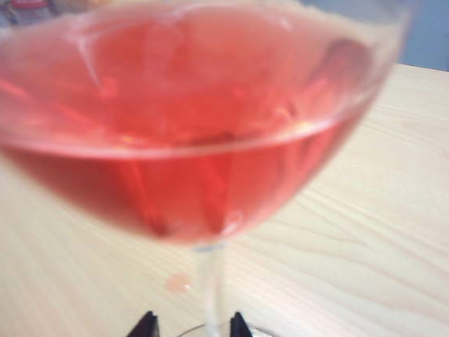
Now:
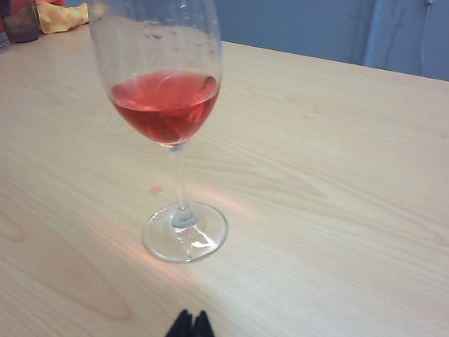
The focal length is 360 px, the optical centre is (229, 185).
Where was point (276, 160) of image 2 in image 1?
[411, 237]
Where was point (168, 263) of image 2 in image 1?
out of view
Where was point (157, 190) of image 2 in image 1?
[181, 282]
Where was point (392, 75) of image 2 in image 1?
out of view
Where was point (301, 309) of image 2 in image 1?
out of view
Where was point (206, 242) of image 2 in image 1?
out of view
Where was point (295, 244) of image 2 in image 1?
out of view
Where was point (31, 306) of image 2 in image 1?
out of view
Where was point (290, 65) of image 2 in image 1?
[400, 79]
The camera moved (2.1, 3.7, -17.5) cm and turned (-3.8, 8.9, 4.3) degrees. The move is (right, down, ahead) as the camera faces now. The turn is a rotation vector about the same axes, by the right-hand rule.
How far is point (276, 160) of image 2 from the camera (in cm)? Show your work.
Same point in image 1: (411, 237)
Lens distortion: small
Without the rotation = (411, 237) rotated by (3.8, -8.9, -4.3) degrees = (347, 200)
Disparity in x = 347 - 276 = 71 px
Pixels from centre = 347 - 229 = 118 px
Depth = (focal length * move right - pixels from centre * move ahead) / disparity = (360 * 2.1 - 118 * (-17.5)) / 71 = (756 - (-2065)) / 71 = 2821 / 71 = 39.7 cm
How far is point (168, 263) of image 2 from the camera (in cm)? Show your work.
Same point in image 1: out of view, so can't triangulate
Estimated depth ≈ 28.9 cm
